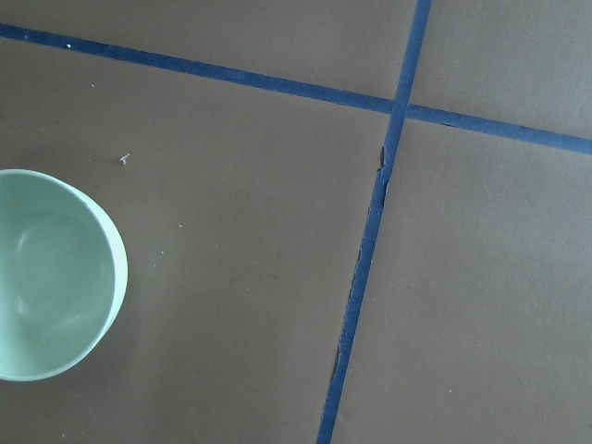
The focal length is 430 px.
point column 324, row 54 camera range ... 30.3 cm
dist point column 140, row 289 to point column 524, row 185 ... 28.6 cm
point column 524, row 185 distance from lens ... 29.7 cm
true distance point column 461, row 262 to point column 552, row 135 ... 10.7 cm
distance camera to point column 305, row 325 ... 31.1 cm
